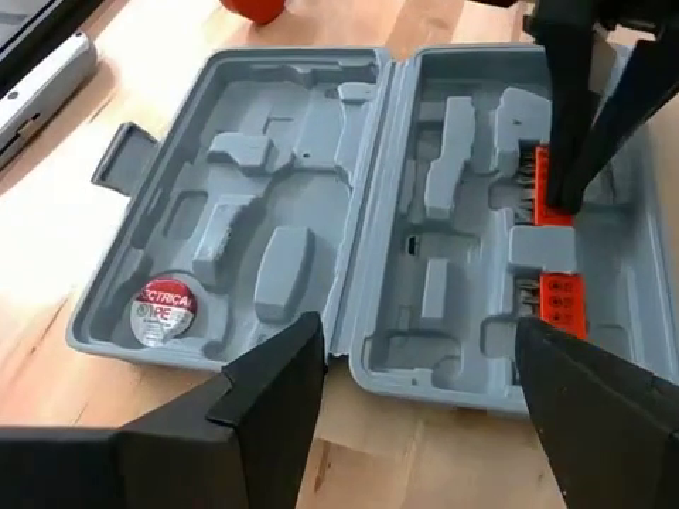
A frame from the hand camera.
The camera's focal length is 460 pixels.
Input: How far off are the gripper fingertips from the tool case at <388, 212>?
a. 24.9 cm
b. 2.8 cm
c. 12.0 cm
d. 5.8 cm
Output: c
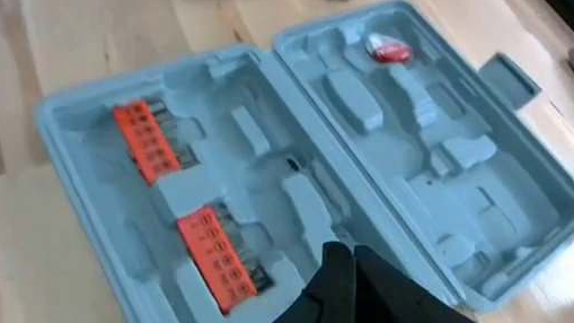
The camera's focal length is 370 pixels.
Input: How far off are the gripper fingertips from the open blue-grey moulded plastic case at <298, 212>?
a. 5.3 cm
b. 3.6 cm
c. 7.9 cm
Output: c
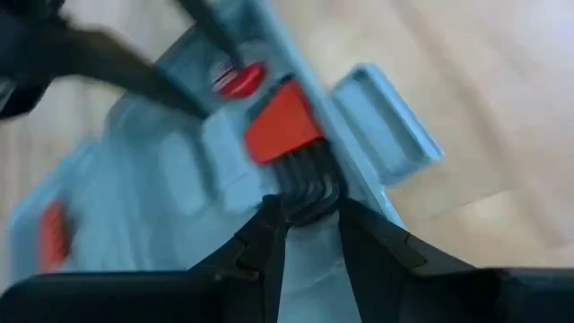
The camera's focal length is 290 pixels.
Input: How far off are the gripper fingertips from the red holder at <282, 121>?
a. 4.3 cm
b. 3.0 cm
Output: a
